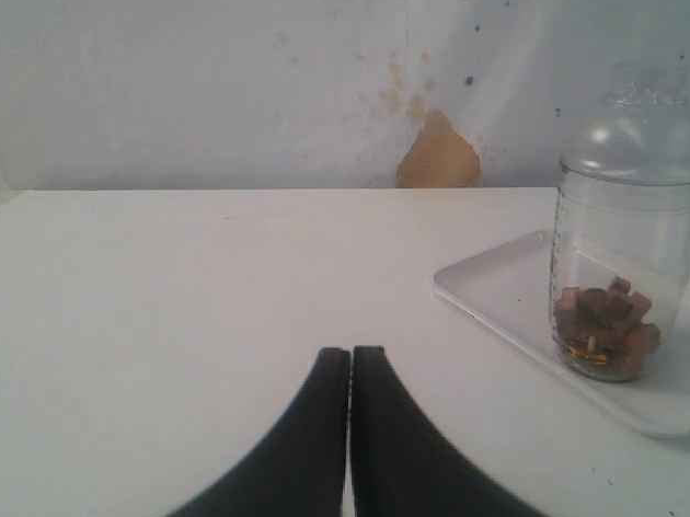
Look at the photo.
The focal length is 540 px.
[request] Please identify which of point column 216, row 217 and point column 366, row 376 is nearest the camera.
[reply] point column 366, row 376
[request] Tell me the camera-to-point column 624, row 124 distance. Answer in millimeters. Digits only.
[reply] 315
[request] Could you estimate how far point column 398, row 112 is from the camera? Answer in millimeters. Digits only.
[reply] 705
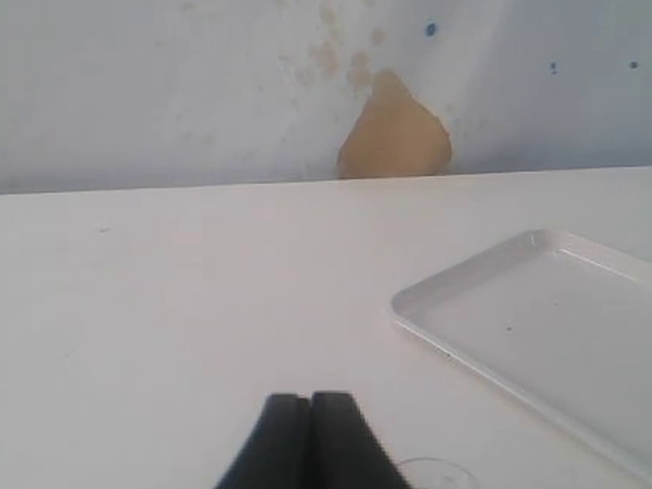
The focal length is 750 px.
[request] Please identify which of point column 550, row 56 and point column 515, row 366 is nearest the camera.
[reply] point column 515, row 366
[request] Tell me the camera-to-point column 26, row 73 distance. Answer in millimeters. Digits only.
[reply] 698
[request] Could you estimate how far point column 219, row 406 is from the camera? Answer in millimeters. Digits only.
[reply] 425
